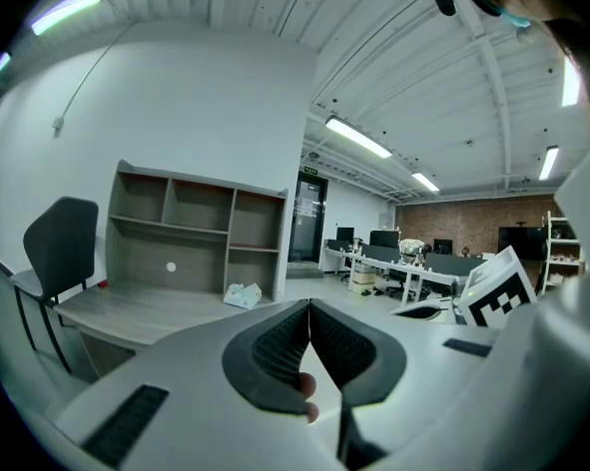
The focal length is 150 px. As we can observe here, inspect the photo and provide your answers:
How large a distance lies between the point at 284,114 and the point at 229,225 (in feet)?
2.648

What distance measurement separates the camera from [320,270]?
3710 millimetres

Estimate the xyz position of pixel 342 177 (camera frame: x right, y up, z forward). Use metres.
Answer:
(1.287, 1.578, 3.761)

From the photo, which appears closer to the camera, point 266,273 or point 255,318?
point 255,318

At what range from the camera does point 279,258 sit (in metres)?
0.771

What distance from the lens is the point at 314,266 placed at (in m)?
3.957

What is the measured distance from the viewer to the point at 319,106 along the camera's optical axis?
1658 mm

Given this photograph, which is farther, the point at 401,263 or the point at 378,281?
the point at 378,281

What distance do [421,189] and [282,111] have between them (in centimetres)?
479.2

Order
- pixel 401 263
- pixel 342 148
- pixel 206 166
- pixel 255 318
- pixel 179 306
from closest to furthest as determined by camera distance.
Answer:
pixel 255 318 < pixel 179 306 < pixel 206 166 < pixel 401 263 < pixel 342 148

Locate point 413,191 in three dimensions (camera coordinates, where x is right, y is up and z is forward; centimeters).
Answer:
(368.4, 134.7, 377.3)

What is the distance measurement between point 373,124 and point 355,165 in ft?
4.117

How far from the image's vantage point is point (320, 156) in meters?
3.002

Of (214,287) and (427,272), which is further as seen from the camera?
(427,272)

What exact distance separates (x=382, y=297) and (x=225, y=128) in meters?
3.285

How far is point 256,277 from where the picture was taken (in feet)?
2.793

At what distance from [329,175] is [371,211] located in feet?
6.679

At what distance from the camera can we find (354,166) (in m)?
3.051

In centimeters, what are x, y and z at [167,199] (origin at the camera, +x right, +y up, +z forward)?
(-56.7, 15.1, 55.0)

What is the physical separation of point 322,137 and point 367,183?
245.8 centimetres

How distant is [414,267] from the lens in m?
1.775

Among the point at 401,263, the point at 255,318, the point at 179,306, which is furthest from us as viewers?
the point at 401,263

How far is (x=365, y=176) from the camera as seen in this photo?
371.2 cm
